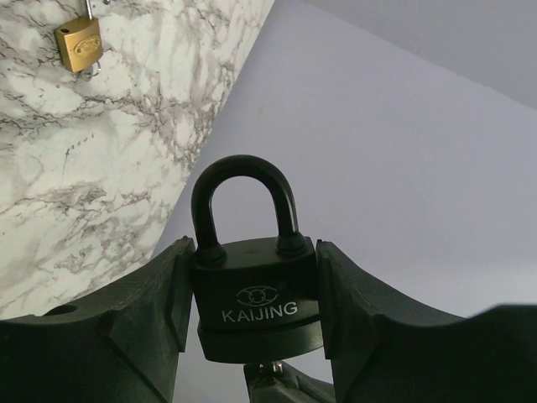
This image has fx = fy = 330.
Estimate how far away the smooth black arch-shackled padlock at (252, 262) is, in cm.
14.1
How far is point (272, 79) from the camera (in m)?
0.731
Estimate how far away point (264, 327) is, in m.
0.139
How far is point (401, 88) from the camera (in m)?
0.722
